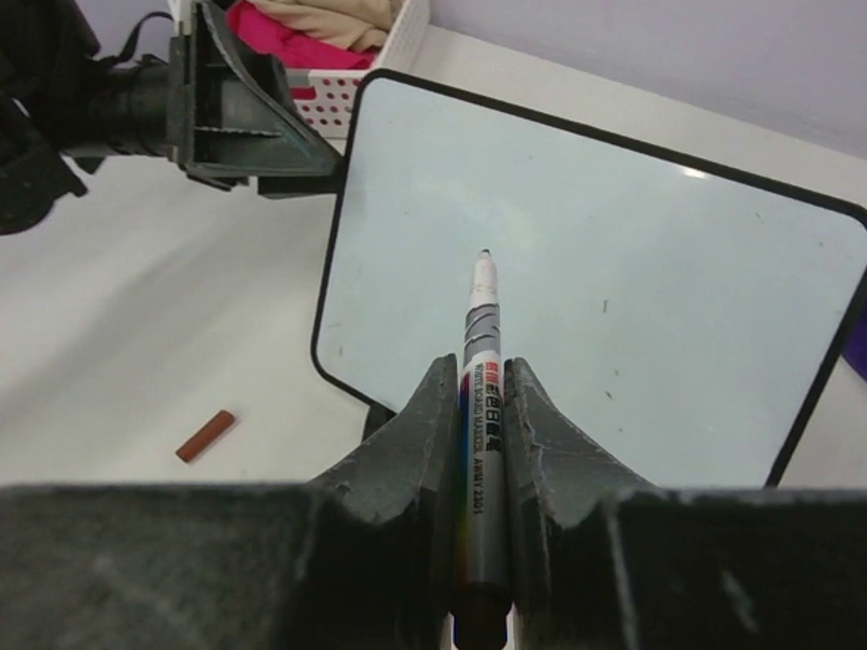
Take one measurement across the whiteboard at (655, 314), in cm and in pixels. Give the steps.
Actual size ≈ 29.4 cm
Endpoints: (334, 224), (832, 364)
Size in the image = √((832 − 334)² + (364 − 224)²) = 517 px
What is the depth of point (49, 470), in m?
0.425
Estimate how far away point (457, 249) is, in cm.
37.0
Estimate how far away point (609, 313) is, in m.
0.330
